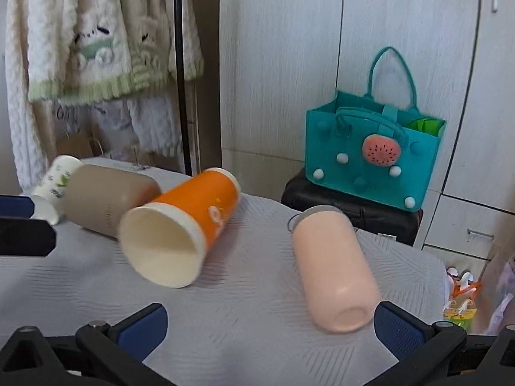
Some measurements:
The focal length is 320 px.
When passing the pink cup at pixel <342, 291> over to the brown cup at pixel <98, 197>, does the object travel leftward in the photo?
yes

Were the wrist camera rolled upside down about its lens axis, would the brown cup at pixel <98, 197> show up to the left or right of the pink cup at pixel <342, 291>?
right

If the robot grabbed at the view's centre and missed the orange cup at pixel <165, 236>, which way should the next attempt move, left or right?
left

